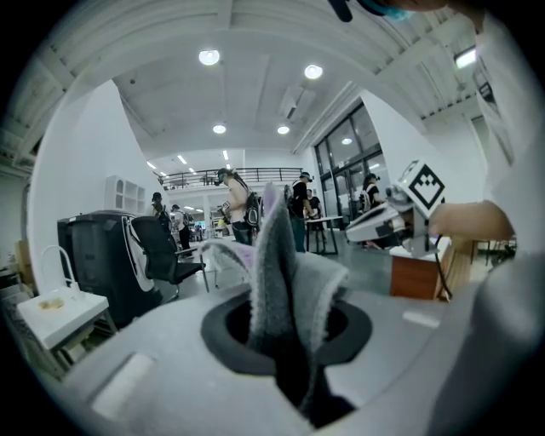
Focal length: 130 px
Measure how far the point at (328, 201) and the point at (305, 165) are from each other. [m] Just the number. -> 2.49
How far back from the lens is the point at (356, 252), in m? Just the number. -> 2.43
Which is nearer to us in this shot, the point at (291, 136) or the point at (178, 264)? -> point at (178, 264)
